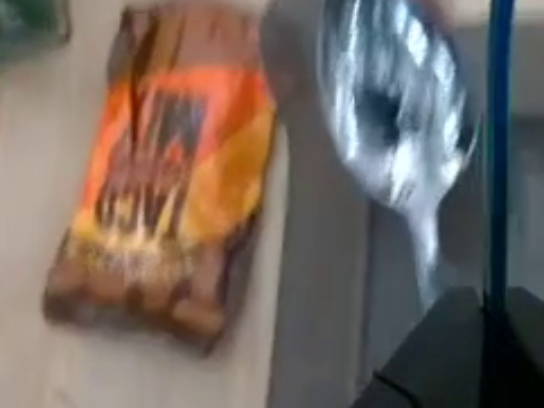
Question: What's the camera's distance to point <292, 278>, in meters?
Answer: ~0.249 m

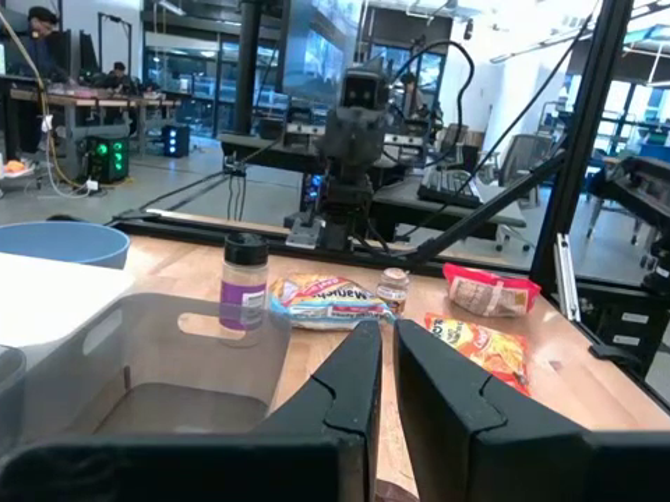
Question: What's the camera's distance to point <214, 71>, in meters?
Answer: ~4.713 m

